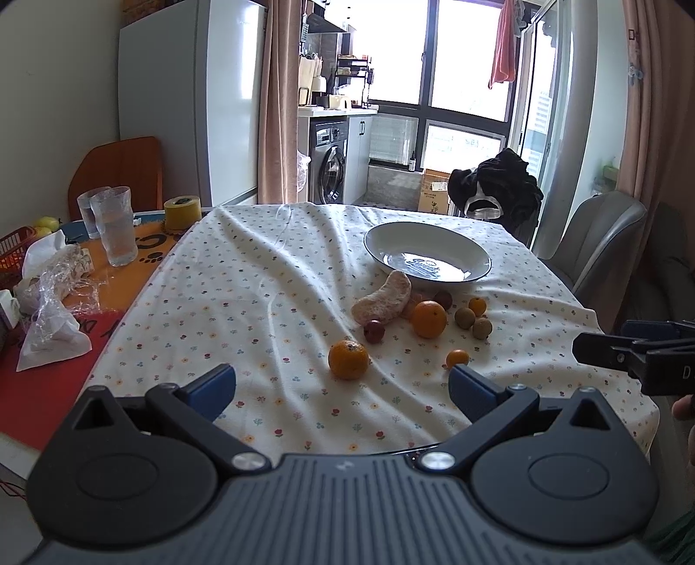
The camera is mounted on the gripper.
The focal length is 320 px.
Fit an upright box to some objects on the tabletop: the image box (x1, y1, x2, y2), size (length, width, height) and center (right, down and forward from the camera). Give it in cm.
1. orange fruit: [328, 339, 369, 380], [3.8, 2.5, 3.3], [0.1, 8.0, 31.4] cm

